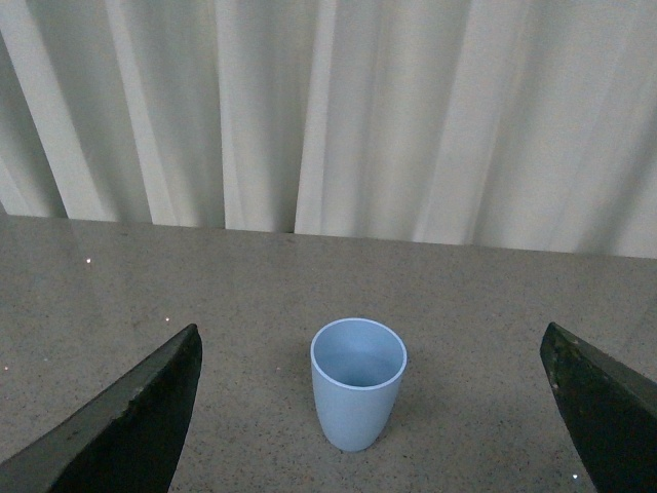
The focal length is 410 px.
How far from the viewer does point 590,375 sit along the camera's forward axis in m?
0.082

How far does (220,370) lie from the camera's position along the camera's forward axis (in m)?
0.441

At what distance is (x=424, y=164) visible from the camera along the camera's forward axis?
0.633m

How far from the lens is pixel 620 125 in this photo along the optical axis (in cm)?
55.5

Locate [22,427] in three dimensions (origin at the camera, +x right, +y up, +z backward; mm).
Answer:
(-285, -163, -378)

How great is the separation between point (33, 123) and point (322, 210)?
497 millimetres

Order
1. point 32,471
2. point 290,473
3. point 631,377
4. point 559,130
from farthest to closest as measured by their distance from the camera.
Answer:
point 559,130
point 290,473
point 631,377
point 32,471

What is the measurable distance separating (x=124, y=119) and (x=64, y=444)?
0.683 meters

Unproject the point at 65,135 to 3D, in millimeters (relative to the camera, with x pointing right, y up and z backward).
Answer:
(-411, 184, -635)

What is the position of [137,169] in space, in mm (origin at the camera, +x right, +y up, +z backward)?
(-324, 140, -693)

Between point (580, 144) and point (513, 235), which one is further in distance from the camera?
point (513, 235)

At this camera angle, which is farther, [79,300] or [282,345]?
[79,300]

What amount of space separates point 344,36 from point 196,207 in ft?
1.230

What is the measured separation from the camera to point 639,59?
506 millimetres

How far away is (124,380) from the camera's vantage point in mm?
77

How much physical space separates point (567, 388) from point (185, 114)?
647 millimetres

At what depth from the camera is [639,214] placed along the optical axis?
0.631 meters

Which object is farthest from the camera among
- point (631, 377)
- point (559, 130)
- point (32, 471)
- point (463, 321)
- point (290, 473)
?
point (559, 130)

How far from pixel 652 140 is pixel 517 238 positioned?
224 millimetres

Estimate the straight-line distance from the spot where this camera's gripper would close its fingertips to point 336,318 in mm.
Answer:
424

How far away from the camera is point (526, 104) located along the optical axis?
561 mm

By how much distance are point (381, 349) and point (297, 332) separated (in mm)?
157

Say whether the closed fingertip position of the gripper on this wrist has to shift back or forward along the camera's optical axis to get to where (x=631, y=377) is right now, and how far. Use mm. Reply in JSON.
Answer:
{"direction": "back", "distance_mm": 23}

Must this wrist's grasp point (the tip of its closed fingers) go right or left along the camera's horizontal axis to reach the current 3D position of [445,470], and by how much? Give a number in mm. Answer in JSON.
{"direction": "right", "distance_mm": 92}

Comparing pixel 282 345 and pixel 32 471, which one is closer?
pixel 32 471

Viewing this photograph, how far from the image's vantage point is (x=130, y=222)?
2.433 ft

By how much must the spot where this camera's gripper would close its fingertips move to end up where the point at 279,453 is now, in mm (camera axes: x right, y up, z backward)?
(-52, -157, -260)
